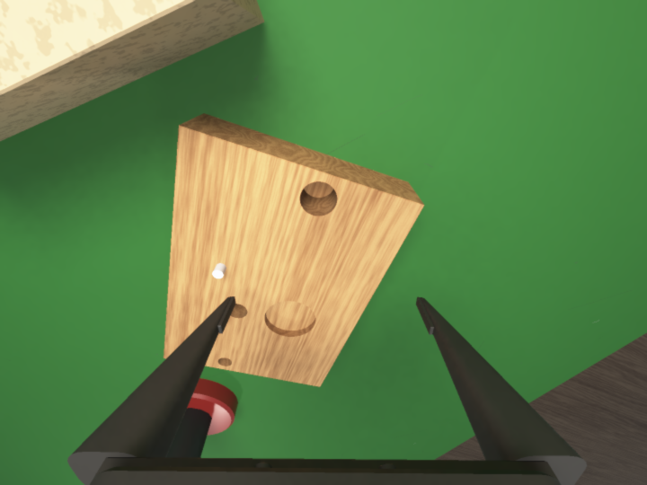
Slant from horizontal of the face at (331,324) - 0 deg
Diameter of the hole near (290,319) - 39 mm
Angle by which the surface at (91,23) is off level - 0 deg
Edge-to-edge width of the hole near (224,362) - 12 mm
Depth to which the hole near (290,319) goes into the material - 6 mm
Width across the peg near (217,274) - 7 mm
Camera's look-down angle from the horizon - 57 deg
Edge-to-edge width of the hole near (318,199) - 21 mm
